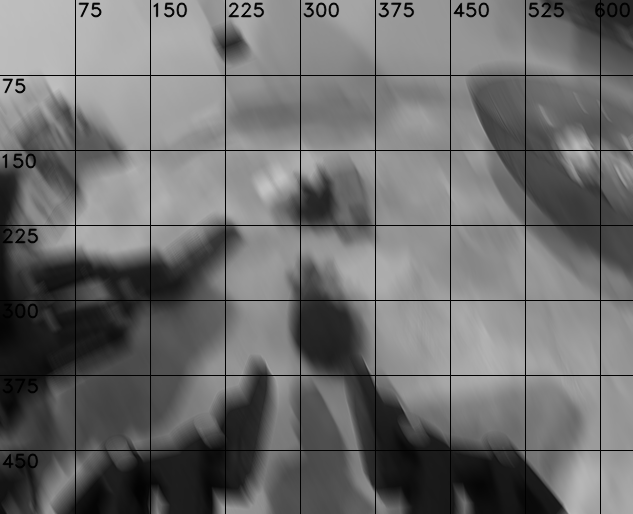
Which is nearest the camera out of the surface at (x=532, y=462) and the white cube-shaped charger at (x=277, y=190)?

the surface at (x=532, y=462)

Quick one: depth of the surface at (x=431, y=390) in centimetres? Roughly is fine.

12 cm

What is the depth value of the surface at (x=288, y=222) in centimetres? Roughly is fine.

23 cm

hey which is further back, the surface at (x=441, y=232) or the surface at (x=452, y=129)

the surface at (x=452, y=129)

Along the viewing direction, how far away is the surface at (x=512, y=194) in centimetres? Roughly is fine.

20 cm

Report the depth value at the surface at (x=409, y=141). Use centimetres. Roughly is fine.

27 cm

